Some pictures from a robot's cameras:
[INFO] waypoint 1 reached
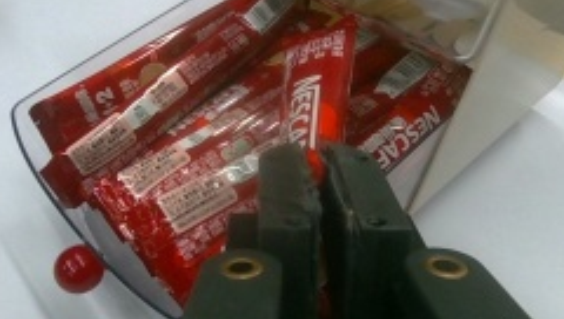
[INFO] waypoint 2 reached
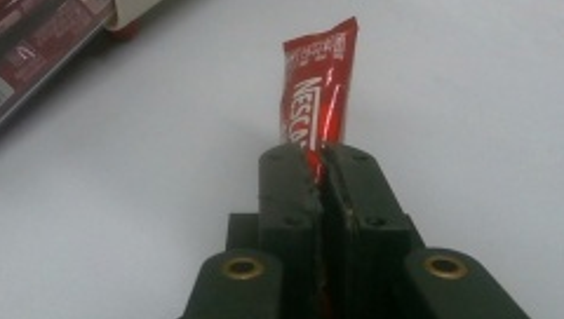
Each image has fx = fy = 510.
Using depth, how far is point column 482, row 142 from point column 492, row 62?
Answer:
5.7 centimetres
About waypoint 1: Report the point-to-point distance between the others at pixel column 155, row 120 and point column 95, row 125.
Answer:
2.4 centimetres
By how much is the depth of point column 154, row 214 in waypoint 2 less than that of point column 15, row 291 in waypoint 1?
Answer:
2.7 centimetres
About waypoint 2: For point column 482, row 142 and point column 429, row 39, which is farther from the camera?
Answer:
point column 429, row 39
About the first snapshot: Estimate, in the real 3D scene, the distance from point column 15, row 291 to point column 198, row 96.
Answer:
11.0 centimetres
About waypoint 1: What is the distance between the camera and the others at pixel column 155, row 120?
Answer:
20.2 centimetres
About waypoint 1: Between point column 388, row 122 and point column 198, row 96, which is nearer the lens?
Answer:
point column 388, row 122
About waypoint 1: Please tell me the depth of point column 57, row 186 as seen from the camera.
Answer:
18.1 centimetres
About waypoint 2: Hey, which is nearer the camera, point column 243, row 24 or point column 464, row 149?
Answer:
point column 464, row 149
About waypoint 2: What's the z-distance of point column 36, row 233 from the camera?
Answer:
16.9 centimetres
